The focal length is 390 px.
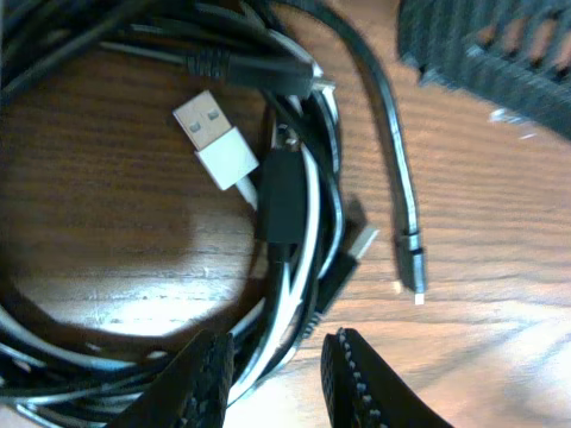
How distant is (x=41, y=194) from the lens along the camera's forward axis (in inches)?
3.86

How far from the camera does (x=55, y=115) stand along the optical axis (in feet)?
0.31

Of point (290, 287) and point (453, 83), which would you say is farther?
point (290, 287)

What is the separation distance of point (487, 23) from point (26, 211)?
0.371 feet

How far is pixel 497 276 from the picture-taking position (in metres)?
0.17

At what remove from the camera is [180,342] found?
12.2 centimetres

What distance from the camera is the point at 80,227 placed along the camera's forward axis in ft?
0.34

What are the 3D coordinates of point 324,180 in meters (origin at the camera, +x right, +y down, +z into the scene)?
(0.012, -0.011, 0.122)

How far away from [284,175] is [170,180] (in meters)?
0.03

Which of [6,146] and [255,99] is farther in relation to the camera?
[255,99]

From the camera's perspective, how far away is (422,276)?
6.04 inches

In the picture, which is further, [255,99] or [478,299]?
[478,299]

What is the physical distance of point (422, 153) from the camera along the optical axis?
144 millimetres

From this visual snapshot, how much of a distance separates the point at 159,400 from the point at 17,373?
2.59 inches

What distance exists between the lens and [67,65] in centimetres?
9.4

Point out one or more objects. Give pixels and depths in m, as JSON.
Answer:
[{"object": "white flat plug", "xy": [213, 140], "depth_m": 0.112}]

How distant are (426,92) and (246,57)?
71mm

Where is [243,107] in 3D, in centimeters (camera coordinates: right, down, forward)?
(-1.2, -3.1, 11.4)
